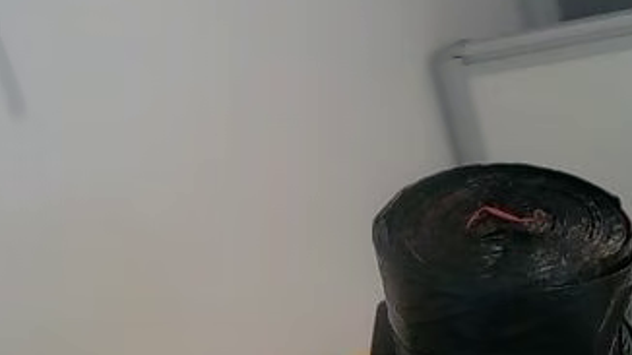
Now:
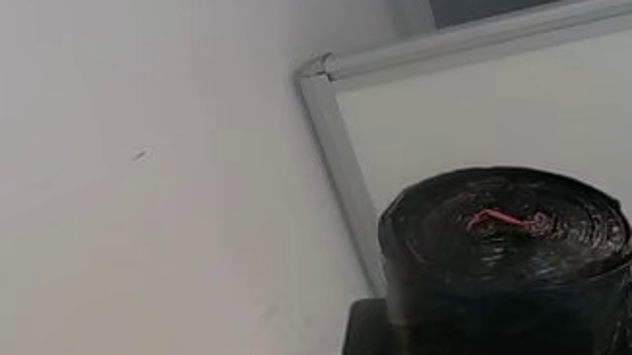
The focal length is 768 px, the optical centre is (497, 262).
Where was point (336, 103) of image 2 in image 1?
[468, 87]
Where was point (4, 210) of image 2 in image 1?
[193, 158]
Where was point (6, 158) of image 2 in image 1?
[197, 113]
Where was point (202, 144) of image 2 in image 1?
[350, 115]
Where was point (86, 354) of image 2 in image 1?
[246, 290]
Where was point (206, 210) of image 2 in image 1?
[349, 175]
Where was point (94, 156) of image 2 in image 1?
[263, 118]
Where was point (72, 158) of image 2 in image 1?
[247, 118]
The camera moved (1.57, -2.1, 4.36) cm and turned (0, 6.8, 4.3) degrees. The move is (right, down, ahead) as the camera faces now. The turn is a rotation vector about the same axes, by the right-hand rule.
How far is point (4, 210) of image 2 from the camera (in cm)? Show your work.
Same point in image 1: (193, 158)
Lens distortion: too large to triangulate
Depth ≈ 41.7 cm
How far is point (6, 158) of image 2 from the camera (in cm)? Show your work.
Same point in image 1: (197, 113)
Lens distortion: too large to triangulate
Depth ≈ 42.1 cm
